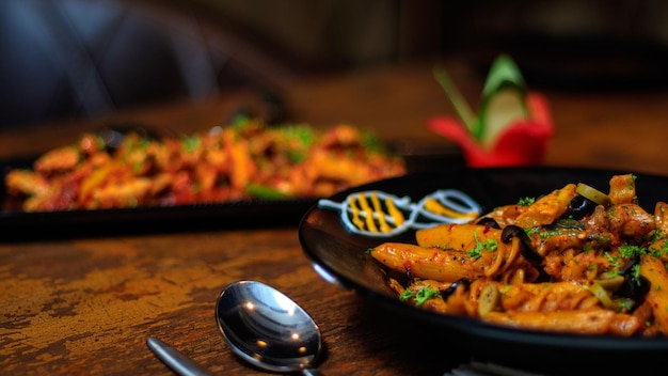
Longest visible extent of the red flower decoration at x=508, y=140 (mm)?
It measures roughly 84 millimeters.
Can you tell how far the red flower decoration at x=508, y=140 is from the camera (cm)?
Approximately 69.9 centimeters.
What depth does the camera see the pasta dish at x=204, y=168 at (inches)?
Looks like 27.0 inches.
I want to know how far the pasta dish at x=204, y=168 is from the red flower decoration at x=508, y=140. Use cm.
Best guess: 20.5 centimeters.
